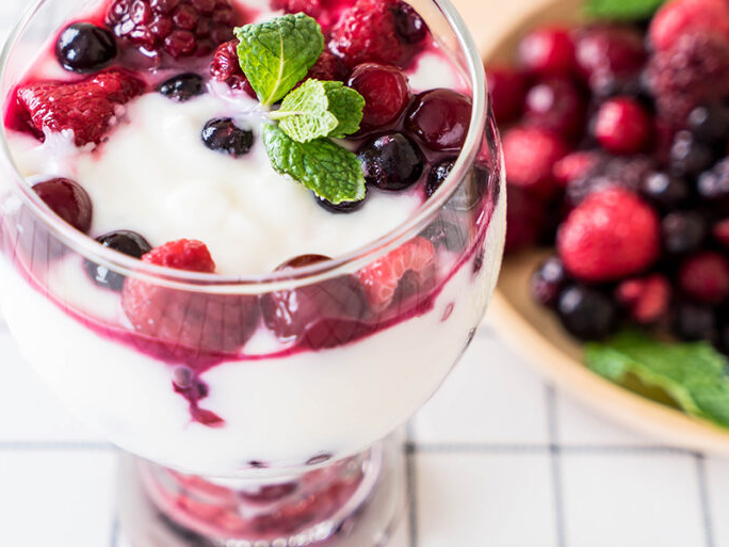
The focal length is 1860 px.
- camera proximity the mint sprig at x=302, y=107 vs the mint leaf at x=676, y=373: the mint sprig
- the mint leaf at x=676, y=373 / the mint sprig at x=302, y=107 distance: 128 mm
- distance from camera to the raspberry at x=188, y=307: 260 mm
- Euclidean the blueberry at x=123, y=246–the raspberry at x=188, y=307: 15 mm
